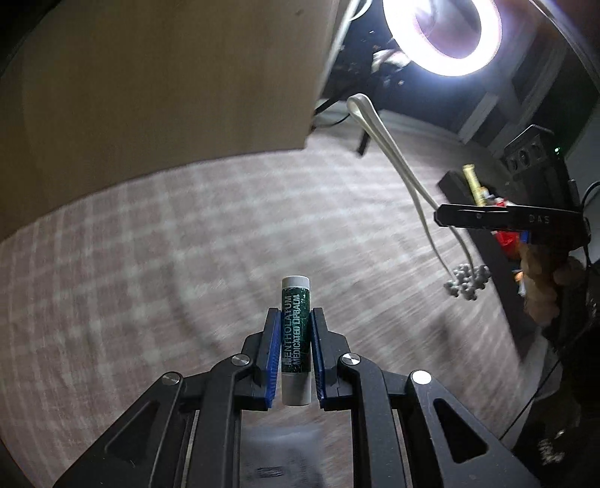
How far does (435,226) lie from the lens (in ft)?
1.06

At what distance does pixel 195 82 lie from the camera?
7.07 inches

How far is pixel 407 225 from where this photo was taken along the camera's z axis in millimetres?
303

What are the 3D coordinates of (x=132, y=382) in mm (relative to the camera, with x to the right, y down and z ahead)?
(-132, 102, 129)

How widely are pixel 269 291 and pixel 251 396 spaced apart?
0.457 ft

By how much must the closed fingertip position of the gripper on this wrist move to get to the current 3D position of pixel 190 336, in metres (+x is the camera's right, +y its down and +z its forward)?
(-0.086, 0.031, 0.034)

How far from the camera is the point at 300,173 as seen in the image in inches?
11.76

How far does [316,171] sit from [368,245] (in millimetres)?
130

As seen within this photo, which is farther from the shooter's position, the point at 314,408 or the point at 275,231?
the point at 275,231

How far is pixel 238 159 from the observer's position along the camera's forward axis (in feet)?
0.93

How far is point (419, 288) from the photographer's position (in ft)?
0.82

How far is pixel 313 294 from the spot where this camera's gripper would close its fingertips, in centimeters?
8.4

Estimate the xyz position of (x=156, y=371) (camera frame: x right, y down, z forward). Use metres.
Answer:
(-0.112, 0.092, 0.141)

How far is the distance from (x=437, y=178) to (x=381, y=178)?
0.631 ft

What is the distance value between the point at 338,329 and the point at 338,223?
12.4 cm

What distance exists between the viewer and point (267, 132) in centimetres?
27.4

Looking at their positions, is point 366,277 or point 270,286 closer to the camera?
point 270,286

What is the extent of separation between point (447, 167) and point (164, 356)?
0.69 meters

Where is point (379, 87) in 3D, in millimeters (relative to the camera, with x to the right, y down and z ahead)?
(139, -284, 298)

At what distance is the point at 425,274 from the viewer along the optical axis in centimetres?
26.3

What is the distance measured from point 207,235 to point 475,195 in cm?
52.2

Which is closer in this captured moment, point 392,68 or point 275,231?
point 275,231

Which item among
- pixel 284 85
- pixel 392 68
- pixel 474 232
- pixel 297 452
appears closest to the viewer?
pixel 297 452

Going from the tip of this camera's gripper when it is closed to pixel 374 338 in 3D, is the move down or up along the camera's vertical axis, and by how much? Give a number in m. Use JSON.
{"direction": "down", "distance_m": 0.045}

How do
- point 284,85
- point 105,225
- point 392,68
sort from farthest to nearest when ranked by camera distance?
point 392,68, point 284,85, point 105,225

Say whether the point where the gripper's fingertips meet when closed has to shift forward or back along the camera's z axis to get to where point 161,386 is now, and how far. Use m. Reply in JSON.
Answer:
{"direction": "back", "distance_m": 0.071}

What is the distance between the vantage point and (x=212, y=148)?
252mm
